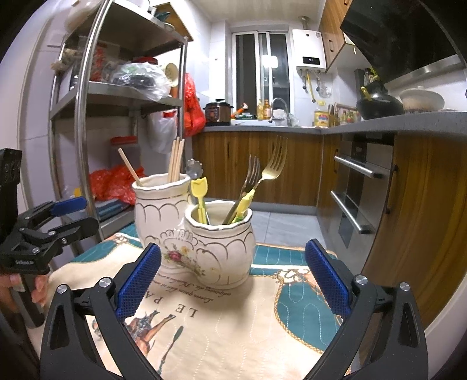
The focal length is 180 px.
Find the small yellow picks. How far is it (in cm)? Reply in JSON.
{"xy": [200, 194], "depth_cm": 23.5}
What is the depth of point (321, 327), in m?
0.138
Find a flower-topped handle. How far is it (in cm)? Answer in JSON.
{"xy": [195, 169], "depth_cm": 24.2}
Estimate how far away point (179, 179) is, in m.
0.261
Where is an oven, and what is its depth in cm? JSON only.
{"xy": [362, 187], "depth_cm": 60.9}
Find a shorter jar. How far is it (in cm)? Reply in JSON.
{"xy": [222, 251], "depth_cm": 18.6}
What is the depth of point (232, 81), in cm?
199.1
